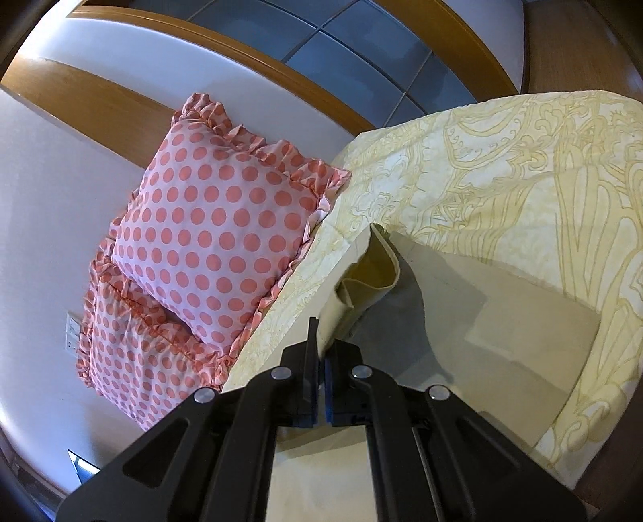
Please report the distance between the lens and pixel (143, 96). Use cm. Looks like 40.8 centimeters.
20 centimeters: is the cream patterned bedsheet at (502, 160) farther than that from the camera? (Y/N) N.
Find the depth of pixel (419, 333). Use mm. 136 millimeters from the camera.
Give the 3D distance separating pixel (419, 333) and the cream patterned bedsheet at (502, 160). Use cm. About 13.5 centimeters, straight-line.
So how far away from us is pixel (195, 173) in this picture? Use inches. 14.9 inches.
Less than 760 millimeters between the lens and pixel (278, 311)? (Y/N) Y.
